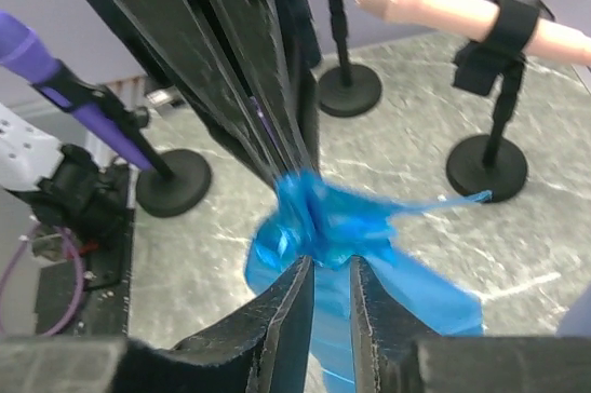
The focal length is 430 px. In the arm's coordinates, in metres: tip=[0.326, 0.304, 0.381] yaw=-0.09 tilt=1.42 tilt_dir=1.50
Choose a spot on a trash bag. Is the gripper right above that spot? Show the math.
Trash bag: pixel (324, 221)
Spot straight below the gripper: (331, 268)
Error right in the picture ≈ -0.001 m
Error up in the picture ≈ 0.013 m
Picture right, in the arm's axes = (cos(yaw), sin(yaw)) = (cos(-0.09), sin(-0.09)) = (0.996, -0.090)
Picture up, in the arm's axes = (-sin(yaw), cos(yaw)) = (0.090, 0.996)
Move = error right * picture right + error up * picture up = -0.001 * (0.996, -0.090) + 0.013 * (0.090, 0.996) = (0.000, 0.013) m
Goal = tip + move = (0.326, 0.304) + (0.000, 0.013) = (0.326, 0.317) m
Length of the move = sqrt(0.000^2 + 0.013^2) = 0.013 m
Lined up (within 0.02 m)? 0.013 < 0.02, so yes
